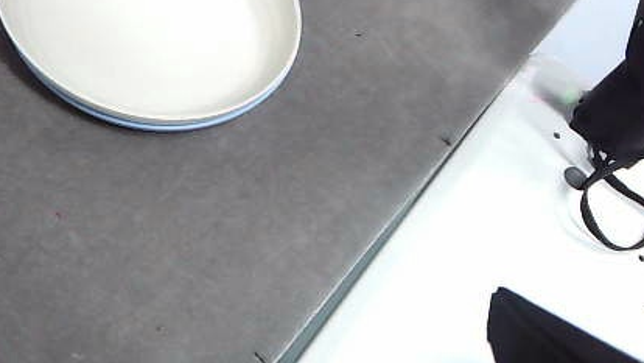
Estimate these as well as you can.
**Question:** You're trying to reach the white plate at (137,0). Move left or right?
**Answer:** Left.

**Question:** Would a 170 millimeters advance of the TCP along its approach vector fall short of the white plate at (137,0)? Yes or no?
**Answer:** Yes.

